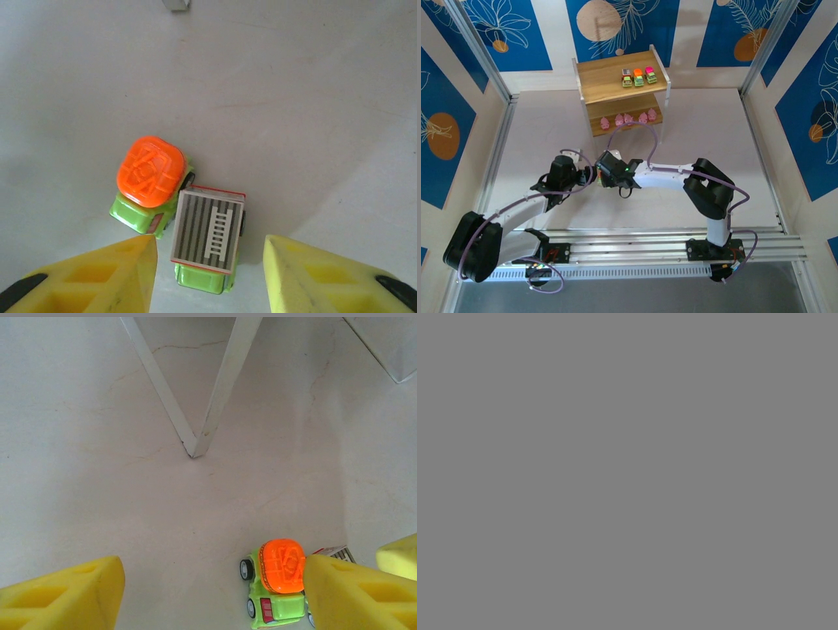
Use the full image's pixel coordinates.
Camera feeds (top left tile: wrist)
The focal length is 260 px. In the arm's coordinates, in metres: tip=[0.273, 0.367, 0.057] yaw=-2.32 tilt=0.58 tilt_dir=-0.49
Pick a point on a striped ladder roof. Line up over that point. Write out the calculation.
Striped ladder roof: at (208, 228)
Where the gripper would land: (212, 244)
Error right in the image ≈ -0.001 m
Error up in the image ≈ 0.006 m
Image right, in the arm's axes = (cos(yaw), sin(yaw)) = (cos(-2.32), sin(-2.32)) = (-0.681, -0.732)
Image up, in the arm's axes = (-sin(yaw), cos(yaw)) = (0.732, -0.681)
Move = error right · image right + error up · image up = -0.001 · (-0.681, -0.732) + 0.006 · (0.732, -0.681) = (0.005, -0.003) m
Target = tip + move = (0.273, 0.367) + (0.005, -0.003) = (0.278, 0.364) m
Distance to move = √(0.005² + (-0.003)²) = 0.006 m
Lined up before the move (within 0.02 m)? 0.006 < 0.02, so yes
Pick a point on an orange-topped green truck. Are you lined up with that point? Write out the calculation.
Orange-topped green truck: at (150, 172)
Where the gripper would land: (212, 244)
Error right in the image ≈ -0.027 m
Error up in the image ≈ 0.027 m
Image right, in the arm's axes = (cos(yaw), sin(yaw)) = (cos(-2.32), sin(-2.32)) = (-0.681, -0.732)
Image up, in the arm's axes = (-sin(yaw), cos(yaw)) = (0.732, -0.681)
Move = error right · image right + error up · image up = -0.027 · (-0.681, -0.732) + 0.027 · (0.732, -0.681) = (0.038, 0.001) m
Target = tip + move = (0.273, 0.367) + (0.038, 0.001) = (0.311, 0.368) m
Distance to move = √(0.038² + 0.001²) = 0.038 m
Lined up (within 0.02 m)? 0.038 ≥ 0.02, so no
